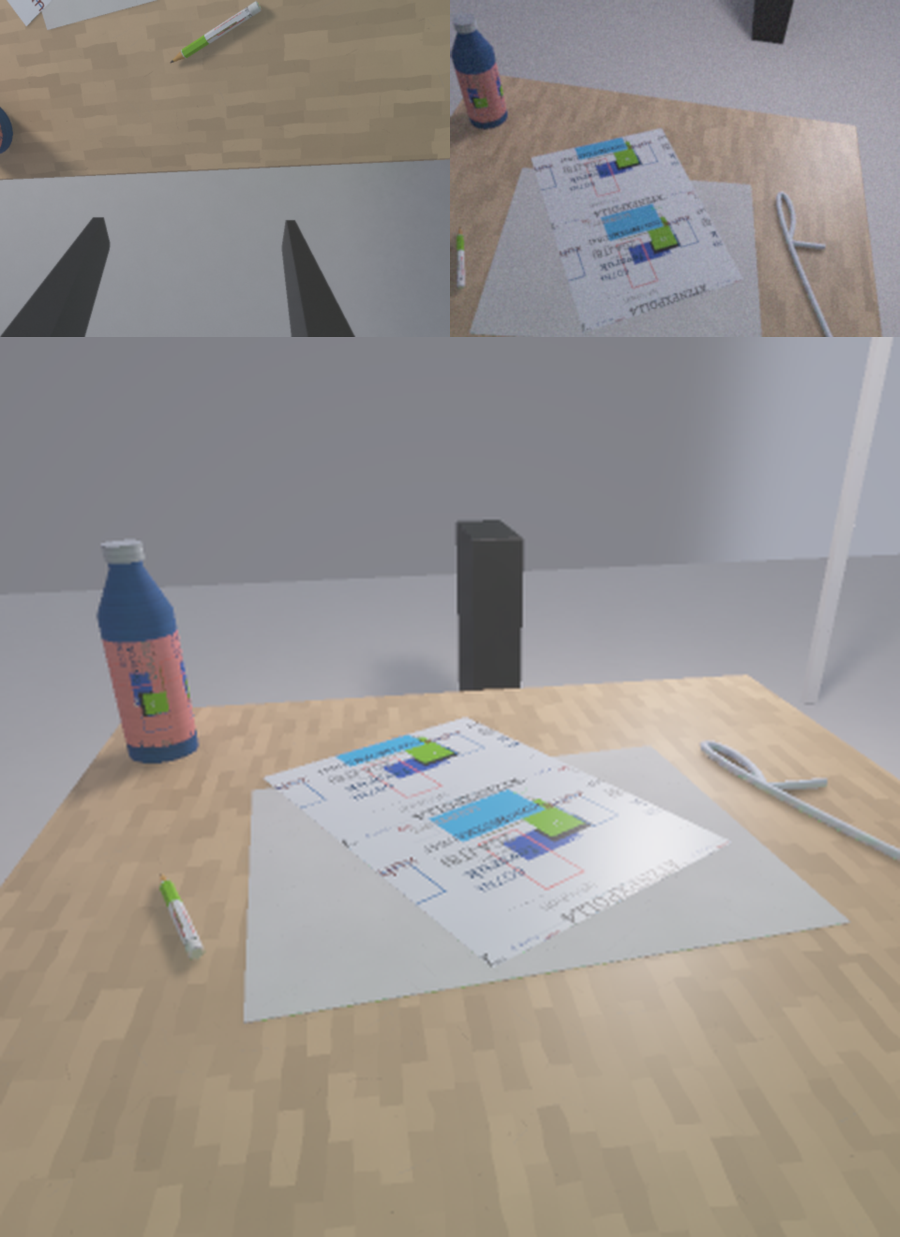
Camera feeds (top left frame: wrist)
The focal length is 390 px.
Query: How far does the camera sit from the pencil at x=218, y=31?
Result: ~33.8 cm
Query: The point at x=172, y=304 and the point at x=331, y=90: which is further from the camera?
Result: the point at x=172, y=304
Query: From the camera's point of view, is the point at x=150, y=147 or the point at x=419, y=265 farther away?
Result: the point at x=419, y=265
Query: What's the distance between the point at x=424, y=249 and the pencil at x=218, y=31?
Result: ~99.3 cm
Query: the depth at the point at x=216, y=130?
Result: ~37.1 cm
Query: Where along the depth axis is the point at x=340, y=100, counting from the camera?
Result: ~33.8 cm
Query: distance from camera to the point at x=424, y=249?
Result: ~108.3 cm
Query: How far is the point at x=150, y=147 away from the point at x=419, y=265?
Result: ~98.7 cm
